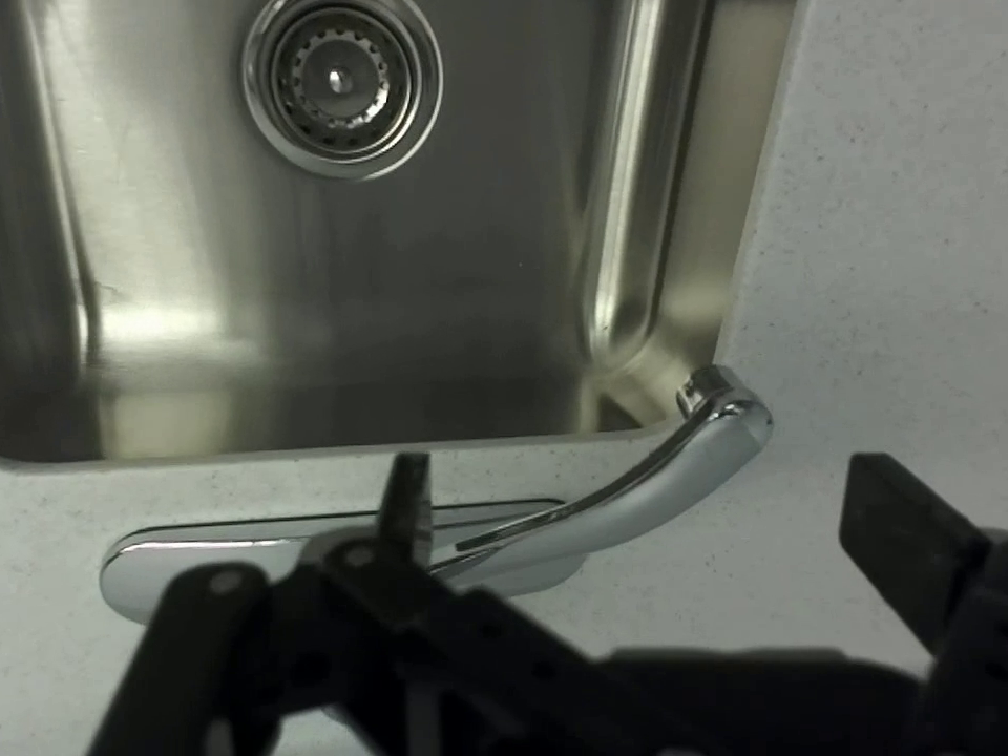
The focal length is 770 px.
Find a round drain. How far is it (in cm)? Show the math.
Pixel: (342, 71)
Endpoints: (245, 89), (441, 89)
Apparent span = 441 - 245 = 196 px
Physical span: about 12.0 cm
Distance from the camera = focal length * physical span / apparent span = 770 * 12.0 / 196 = 47.1 cm
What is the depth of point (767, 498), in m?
0.466
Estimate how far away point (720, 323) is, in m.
0.420
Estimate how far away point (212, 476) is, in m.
0.383
